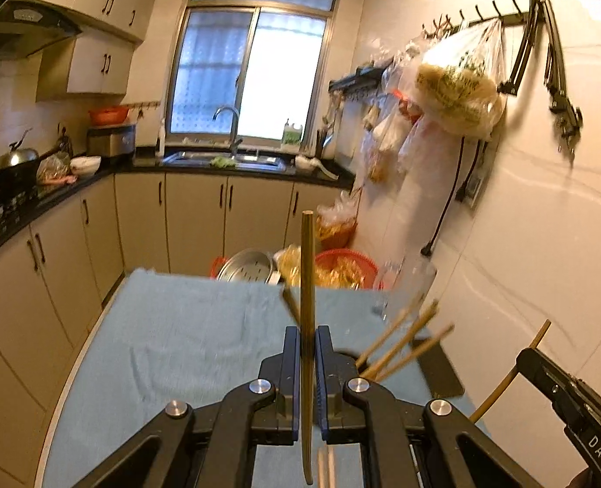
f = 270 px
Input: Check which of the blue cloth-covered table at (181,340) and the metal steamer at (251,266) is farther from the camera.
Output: The metal steamer
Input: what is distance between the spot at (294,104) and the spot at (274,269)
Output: 149.6 centimeters
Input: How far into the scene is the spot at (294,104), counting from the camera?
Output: 183.3 centimeters
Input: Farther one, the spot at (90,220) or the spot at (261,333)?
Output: The spot at (90,220)
